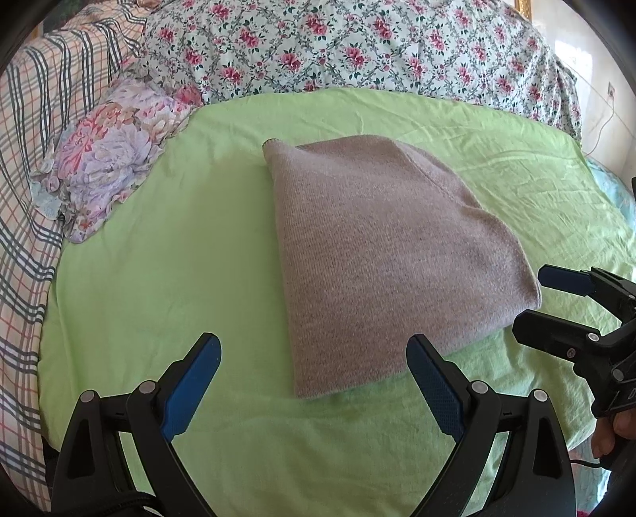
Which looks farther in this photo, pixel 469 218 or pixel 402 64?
pixel 402 64

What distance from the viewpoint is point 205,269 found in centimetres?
24.1

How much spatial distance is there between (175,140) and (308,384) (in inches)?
21.27

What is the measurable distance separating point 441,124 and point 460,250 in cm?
39.5

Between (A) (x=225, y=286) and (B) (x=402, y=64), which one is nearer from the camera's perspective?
(A) (x=225, y=286)

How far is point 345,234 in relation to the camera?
18.7 centimetres

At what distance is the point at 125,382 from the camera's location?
0.16 m

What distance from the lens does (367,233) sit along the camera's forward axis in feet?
0.61

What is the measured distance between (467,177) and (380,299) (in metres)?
0.33

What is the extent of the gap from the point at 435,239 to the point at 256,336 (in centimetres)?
17.0

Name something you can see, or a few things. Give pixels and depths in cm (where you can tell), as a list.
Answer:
- green sheet (159, 278): 23.4 cm
- pastel flowered pillow (107, 155)

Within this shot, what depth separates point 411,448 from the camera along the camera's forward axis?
0.13 meters

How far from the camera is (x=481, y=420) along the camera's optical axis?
5.1cm

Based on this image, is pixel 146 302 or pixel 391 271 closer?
pixel 391 271

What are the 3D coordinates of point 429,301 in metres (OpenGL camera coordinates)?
(0.086, -0.026, -0.165)

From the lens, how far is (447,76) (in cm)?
40.3

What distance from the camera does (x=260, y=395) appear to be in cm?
16.4

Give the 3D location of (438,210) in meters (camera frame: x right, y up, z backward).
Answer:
(0.121, 0.054, -0.209)
